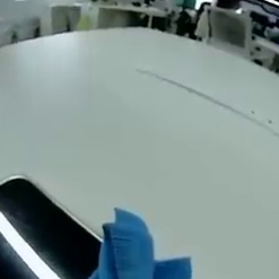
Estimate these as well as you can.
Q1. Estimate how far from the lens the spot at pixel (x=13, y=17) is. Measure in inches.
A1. Approximately 158.0 inches

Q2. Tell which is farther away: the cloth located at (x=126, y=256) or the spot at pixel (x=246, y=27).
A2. The spot at pixel (x=246, y=27)

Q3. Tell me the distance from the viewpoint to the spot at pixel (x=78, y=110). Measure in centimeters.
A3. Approximately 29.8 centimeters

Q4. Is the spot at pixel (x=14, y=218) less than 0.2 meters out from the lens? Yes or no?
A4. Yes

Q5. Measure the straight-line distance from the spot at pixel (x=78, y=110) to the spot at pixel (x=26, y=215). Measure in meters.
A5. Approximately 0.173 meters

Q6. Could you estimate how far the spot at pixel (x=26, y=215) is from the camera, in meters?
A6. Approximately 0.151 meters

